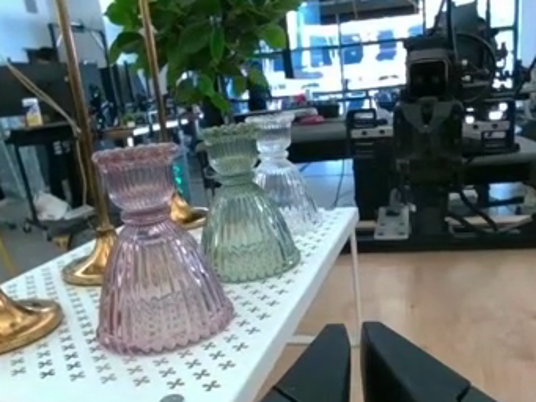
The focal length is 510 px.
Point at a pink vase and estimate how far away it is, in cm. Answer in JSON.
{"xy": [165, 303], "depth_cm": 23.4}
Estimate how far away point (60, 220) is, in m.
4.227
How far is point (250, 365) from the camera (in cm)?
21.5
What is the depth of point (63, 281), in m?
0.345
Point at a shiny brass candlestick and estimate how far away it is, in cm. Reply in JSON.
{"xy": [2, 324], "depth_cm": 25.3}
